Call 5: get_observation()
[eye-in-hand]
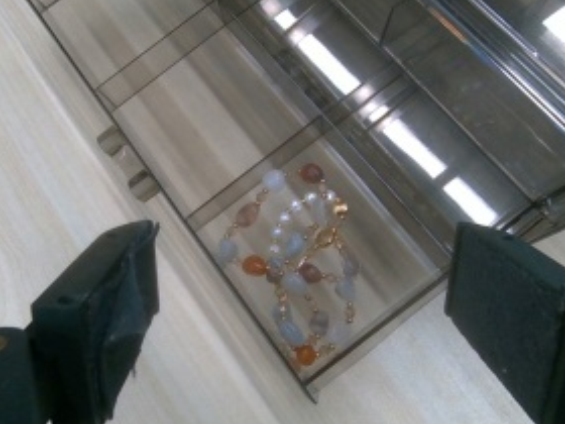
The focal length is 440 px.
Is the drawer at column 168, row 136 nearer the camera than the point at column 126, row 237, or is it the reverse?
point at column 126, row 237

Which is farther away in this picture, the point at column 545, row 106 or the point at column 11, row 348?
point at column 545, row 106

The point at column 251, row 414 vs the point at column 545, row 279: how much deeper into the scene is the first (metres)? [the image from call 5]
0.109

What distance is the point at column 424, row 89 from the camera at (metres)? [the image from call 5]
0.151

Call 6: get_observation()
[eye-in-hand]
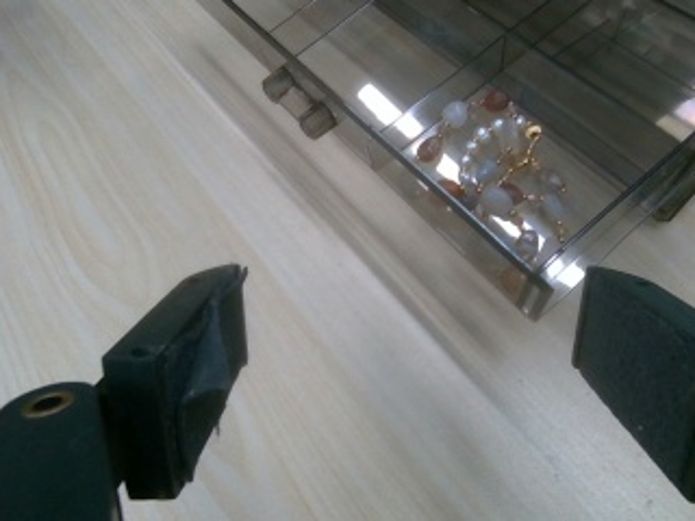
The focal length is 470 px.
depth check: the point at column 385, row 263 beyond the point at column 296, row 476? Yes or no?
yes

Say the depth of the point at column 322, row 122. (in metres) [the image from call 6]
0.170

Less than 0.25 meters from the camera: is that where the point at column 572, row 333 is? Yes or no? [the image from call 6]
yes

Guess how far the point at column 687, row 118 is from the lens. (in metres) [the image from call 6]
0.207

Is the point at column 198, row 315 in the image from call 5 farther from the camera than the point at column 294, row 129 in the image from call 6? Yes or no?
no

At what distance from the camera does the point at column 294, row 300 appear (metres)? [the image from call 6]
0.184

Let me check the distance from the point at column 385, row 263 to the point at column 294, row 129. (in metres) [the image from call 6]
0.084

